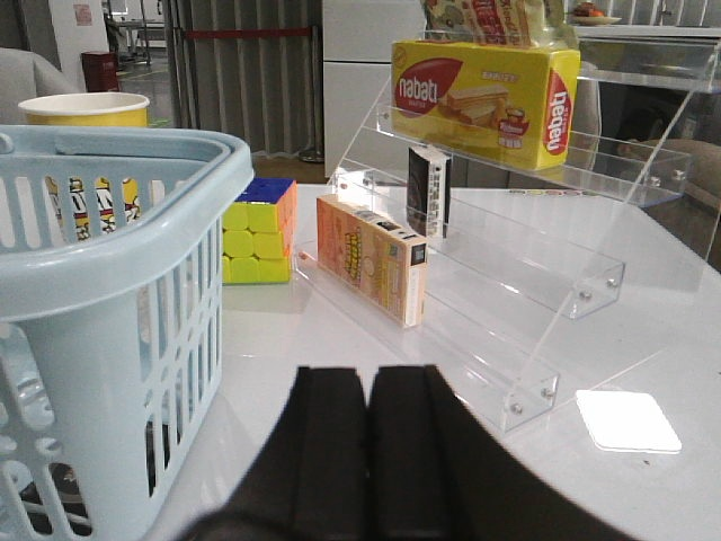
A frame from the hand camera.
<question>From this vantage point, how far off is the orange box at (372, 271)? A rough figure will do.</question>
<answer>512 millimetres</answer>
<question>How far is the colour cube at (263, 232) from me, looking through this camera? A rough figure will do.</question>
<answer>551 millimetres</answer>
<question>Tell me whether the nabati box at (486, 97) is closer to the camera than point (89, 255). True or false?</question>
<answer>false</answer>
